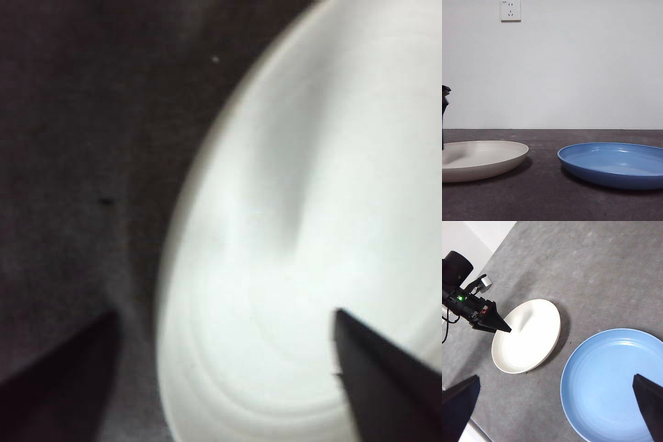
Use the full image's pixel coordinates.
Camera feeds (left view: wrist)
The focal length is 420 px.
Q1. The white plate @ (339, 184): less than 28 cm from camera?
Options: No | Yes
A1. Yes

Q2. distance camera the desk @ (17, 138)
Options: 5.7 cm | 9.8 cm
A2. 9.8 cm

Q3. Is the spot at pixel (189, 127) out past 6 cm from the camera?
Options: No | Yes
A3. Yes

